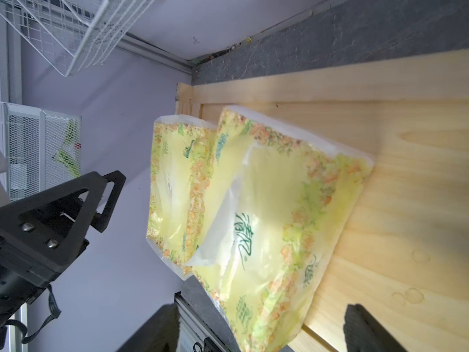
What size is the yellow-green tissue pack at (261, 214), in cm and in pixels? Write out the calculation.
Actual span ≈ 12.1 cm
Edges: (219, 310), (300, 129)
Span in pixels = sqrt((300 - 219)^2 + (310 - 129)^2) = 198 px
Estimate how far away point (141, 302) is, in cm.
70.6
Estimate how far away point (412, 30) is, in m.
0.280
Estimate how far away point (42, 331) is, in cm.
54.4
